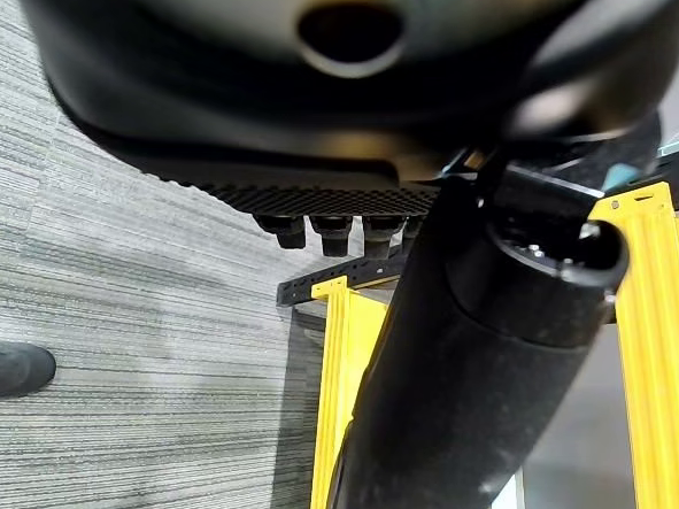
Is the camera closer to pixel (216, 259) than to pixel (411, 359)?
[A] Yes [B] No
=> B
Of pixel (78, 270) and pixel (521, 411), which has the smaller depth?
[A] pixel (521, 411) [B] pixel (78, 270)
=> A
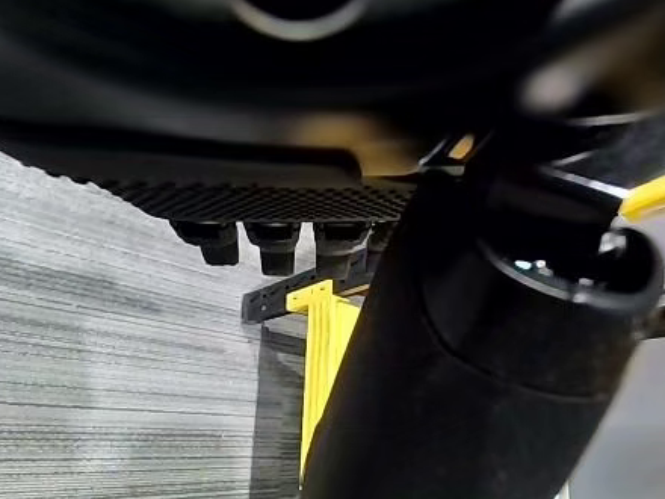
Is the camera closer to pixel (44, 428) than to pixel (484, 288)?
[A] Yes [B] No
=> B
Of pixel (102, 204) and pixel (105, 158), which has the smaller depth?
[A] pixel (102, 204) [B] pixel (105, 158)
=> B
